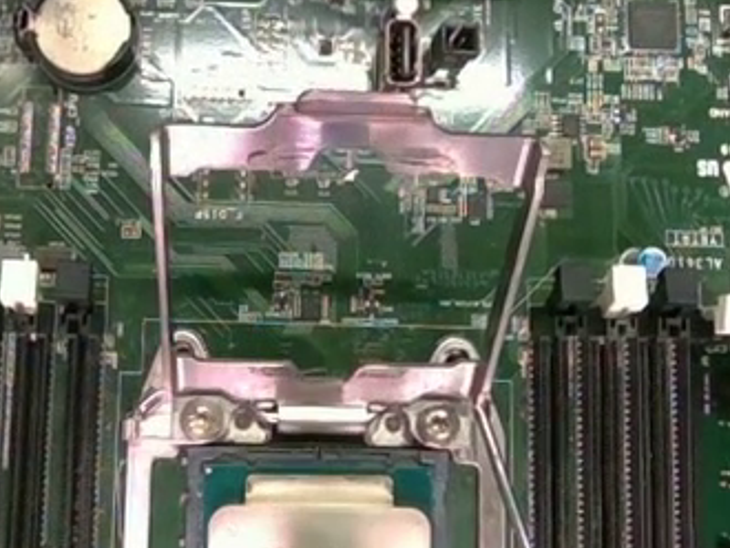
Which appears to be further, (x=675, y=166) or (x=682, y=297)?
(x=675, y=166)

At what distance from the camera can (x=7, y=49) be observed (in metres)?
0.18

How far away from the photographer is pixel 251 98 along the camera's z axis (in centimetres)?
18.4

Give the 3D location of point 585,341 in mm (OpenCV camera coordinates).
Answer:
(44, 14, 183)

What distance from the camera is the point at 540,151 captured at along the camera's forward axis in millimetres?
136

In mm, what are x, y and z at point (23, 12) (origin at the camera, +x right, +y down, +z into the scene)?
(-70, -54, 172)

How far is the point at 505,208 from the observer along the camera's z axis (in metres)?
0.19

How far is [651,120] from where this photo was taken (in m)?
0.20

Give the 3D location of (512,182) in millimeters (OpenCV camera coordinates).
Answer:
(23, -15, 141)

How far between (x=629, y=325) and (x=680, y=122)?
5.0 centimetres

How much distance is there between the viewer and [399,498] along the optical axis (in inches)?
6.83

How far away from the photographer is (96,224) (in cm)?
17.6

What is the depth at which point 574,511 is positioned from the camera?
0.18 meters

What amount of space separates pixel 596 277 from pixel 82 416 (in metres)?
0.10

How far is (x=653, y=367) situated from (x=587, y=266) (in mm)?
29

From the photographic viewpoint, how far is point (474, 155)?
13.7 centimetres

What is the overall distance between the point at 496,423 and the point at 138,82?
0.10 metres

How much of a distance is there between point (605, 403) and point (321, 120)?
0.09 m

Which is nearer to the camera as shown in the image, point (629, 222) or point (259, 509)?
point (259, 509)

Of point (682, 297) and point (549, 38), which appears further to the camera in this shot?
point (549, 38)

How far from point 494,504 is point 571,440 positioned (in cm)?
2.0
